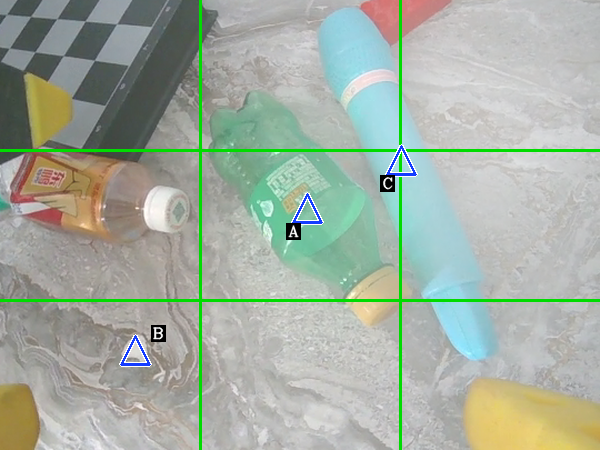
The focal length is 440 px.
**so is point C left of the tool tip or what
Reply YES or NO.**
NO

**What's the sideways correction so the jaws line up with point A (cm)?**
right 3.0

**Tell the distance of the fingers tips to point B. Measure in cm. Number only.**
22.0

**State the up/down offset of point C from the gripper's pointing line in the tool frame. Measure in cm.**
up 0.8

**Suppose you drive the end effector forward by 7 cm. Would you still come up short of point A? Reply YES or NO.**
YES

